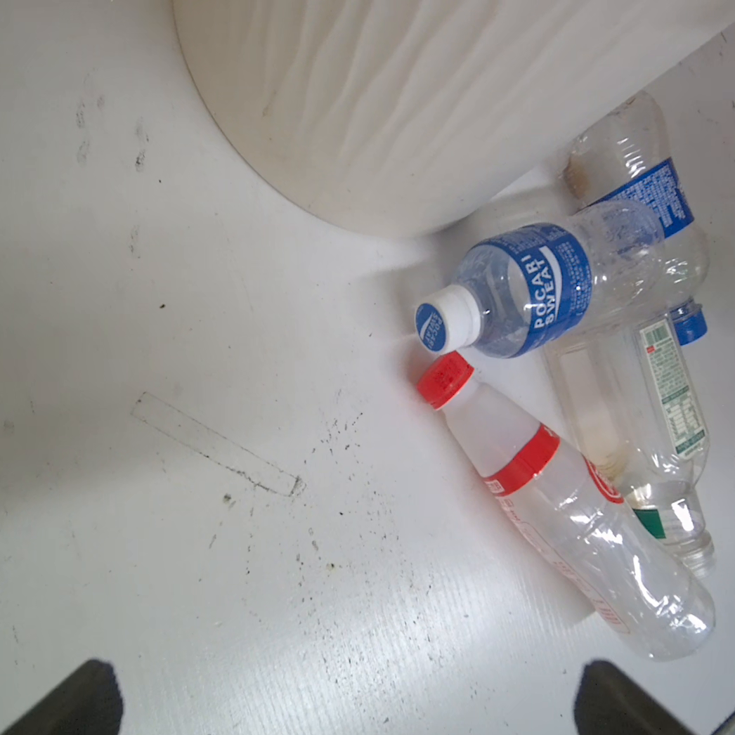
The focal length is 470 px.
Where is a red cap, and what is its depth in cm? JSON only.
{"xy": [447, 375], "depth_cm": 25.0}
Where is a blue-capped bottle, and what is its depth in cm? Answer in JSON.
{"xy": [550, 278], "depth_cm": 23.7}
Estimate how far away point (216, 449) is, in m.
0.23
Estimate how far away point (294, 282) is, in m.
0.25
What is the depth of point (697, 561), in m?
0.28
